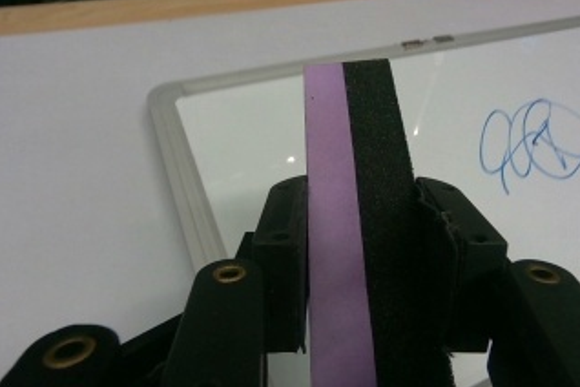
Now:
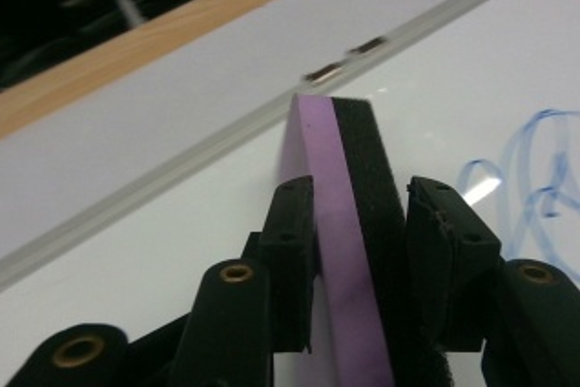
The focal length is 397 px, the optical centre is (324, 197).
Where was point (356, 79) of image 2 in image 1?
[430, 52]
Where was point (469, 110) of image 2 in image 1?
[498, 86]
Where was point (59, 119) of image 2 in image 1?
[214, 19]
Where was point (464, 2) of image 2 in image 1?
[504, 32]
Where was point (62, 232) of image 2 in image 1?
[229, 77]
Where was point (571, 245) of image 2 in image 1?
[544, 158]
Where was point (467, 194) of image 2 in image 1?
[490, 123]
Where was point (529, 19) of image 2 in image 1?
[543, 53]
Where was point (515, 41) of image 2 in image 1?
[532, 61]
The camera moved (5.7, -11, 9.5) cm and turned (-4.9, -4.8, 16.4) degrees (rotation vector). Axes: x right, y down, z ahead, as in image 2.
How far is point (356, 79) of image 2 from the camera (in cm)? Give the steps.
Same point in image 1: (430, 52)
Lens distortion: small
Without the rotation = (430, 52) rotated by (4.9, 4.8, -16.4) degrees = (417, -22)
Shift in y = -22 - 79 = -101 px
Pixels from centre = -22 - 197 = -219 px
Depth = (focal length * move down - pixels from centre * move ahead) / shift = (397 * (-11) - (-219) * 9.5) / (-101) = (-4367 - (-2080.5)) / (-101) = -2286.5 / (-101) = 22.6 cm
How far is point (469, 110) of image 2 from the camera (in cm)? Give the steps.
Same point in image 1: (498, 86)
Lens distortion: small
Without the rotation = (498, 86) rotated by (4.9, 4.8, -16.4) degrees = (499, -10)
Shift in y = -10 - 110 = -120 px
Pixels from centre = -10 - 197 = -207 px
Depth = (focal length * move down - pixels from centre * move ahead) / shift = (397 * (-11) - (-207) * 9.5) / (-120) = (-4367 - (-1966.5)) / (-120) = -2400.5 / (-120) = 20.0 cm
